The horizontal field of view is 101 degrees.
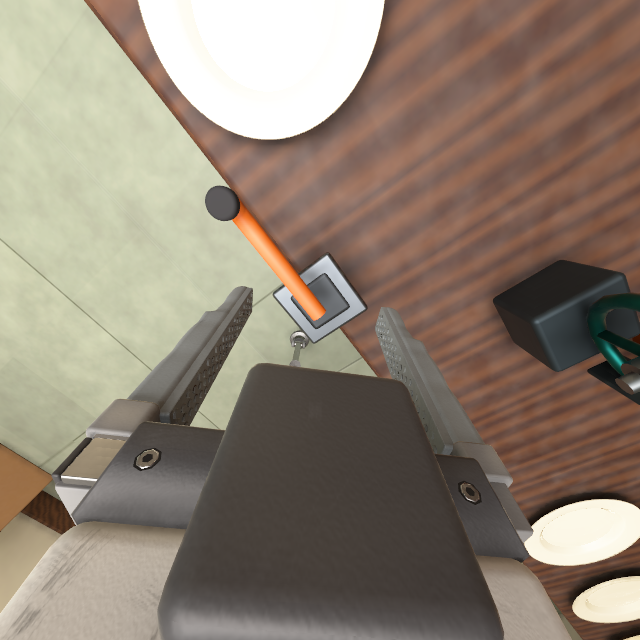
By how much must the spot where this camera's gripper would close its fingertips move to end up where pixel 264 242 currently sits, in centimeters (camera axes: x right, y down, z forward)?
(-5.5, -7.3, 10.2)

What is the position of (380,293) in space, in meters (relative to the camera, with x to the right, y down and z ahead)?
(0.096, -0.042, 0.415)

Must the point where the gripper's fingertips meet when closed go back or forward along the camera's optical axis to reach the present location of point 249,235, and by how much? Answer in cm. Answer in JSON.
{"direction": "forward", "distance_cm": 9.9}

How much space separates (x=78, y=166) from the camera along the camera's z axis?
1046mm

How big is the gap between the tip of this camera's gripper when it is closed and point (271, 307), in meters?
1.122

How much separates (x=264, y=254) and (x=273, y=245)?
0.53 inches

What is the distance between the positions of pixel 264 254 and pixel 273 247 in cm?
1.2

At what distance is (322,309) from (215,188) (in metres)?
0.158

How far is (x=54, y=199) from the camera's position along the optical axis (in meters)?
1.097

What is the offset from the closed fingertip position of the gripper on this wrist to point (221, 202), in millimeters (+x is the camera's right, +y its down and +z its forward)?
(-87, -99, 68)

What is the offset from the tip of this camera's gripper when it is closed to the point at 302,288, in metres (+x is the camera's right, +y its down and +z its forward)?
(-0.017, -0.028, 0.121)

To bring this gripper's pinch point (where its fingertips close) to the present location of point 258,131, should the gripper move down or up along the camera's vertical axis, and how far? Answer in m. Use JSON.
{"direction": "up", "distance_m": 0.223}

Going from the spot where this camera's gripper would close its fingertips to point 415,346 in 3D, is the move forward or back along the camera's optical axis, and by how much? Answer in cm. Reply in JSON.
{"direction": "back", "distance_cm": 4.1}

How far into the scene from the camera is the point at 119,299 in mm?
1267

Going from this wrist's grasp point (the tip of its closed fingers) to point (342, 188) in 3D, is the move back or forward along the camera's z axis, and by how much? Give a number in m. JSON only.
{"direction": "forward", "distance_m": 0.190}

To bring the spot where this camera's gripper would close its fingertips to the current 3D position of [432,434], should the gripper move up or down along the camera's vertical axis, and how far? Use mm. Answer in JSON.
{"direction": "down", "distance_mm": 45}

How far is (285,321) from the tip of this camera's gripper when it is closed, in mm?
1136

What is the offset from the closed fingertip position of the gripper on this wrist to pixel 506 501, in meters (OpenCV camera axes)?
(0.050, 0.053, -0.102)

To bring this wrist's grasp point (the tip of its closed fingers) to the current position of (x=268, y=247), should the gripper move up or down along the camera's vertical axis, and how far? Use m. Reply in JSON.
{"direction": "up", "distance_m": 0.069}

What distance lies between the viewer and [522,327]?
36.4 centimetres
